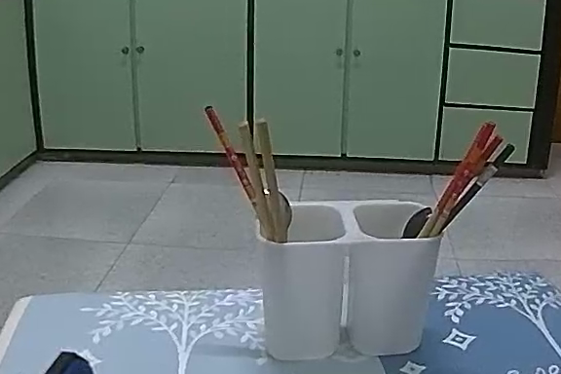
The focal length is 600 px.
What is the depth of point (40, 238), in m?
1.743
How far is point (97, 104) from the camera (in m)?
2.292
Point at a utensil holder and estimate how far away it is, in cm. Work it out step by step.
Pixel: (386, 292)
Endpoints: (392, 353), (396, 201)
Size in pixels = sqrt((396 - 392)^2 + (353 - 201)^2) = 152 px
Actual size: about 13.6 cm
Depth = focal length * actual size / size in pixels = 600 * 13.6 / 152 = 53.7 cm
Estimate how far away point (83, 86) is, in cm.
226.3
